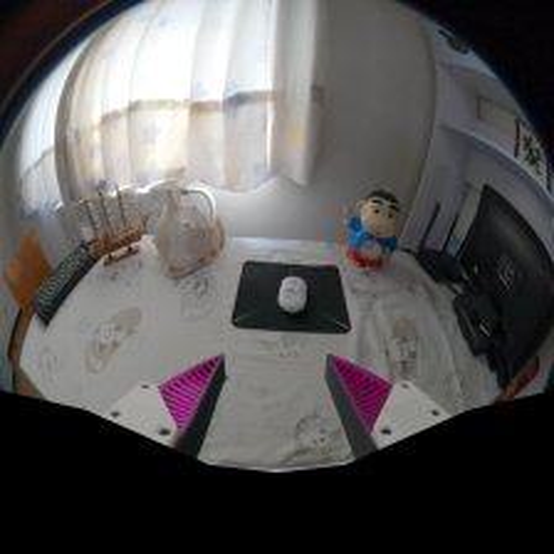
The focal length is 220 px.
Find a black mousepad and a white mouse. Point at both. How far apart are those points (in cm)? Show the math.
Black mousepad: pixel (255, 307), depth ≈ 45.6 cm
White mouse: pixel (293, 290), depth ≈ 46.0 cm
Difference in the image plane ≈ 8.7 cm
Depth difference = 46.0 - 45.6 = 0.4 cm
Total distance = sqrt(difference in the image plane^2 + depth difference^2) = sqrt(8.7^2 + 0.4^2) = 8.7 cm
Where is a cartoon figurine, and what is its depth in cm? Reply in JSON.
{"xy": [374, 241], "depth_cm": 52.3}
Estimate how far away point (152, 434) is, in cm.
5.5
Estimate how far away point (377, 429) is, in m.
0.064
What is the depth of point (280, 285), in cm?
50.9
